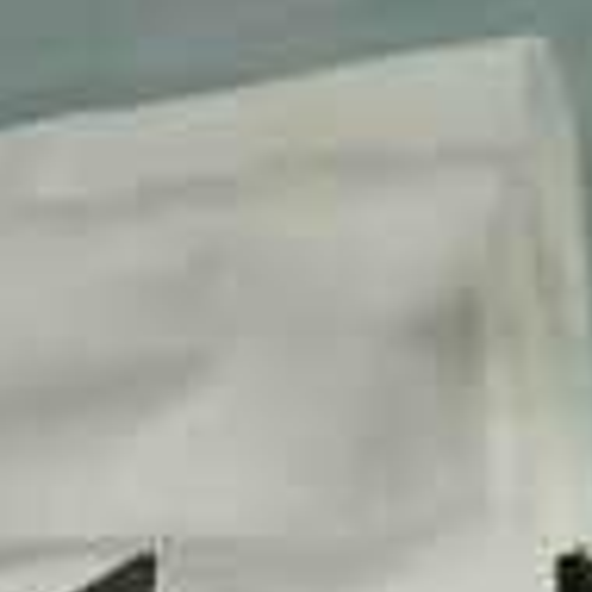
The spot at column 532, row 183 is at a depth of 21.3 centimetres.
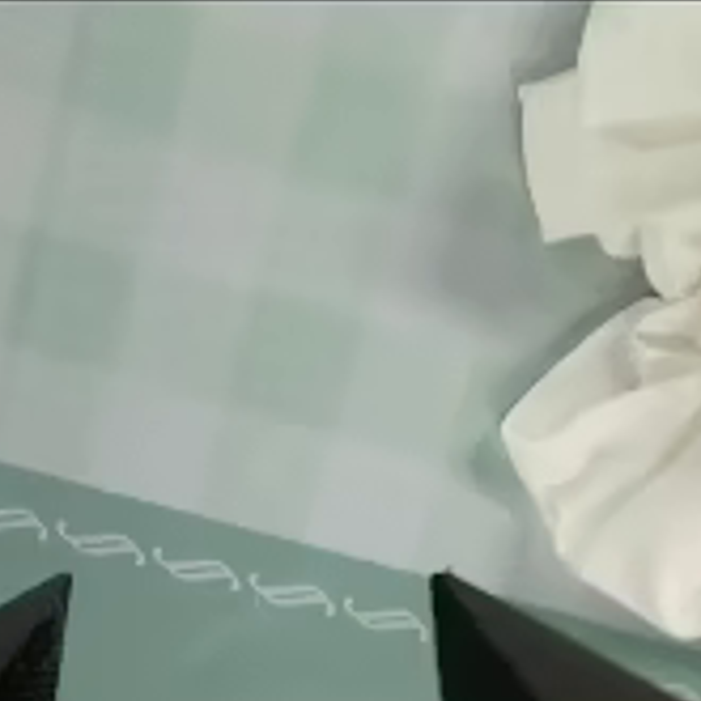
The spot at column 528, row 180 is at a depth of 34.2 centimetres.
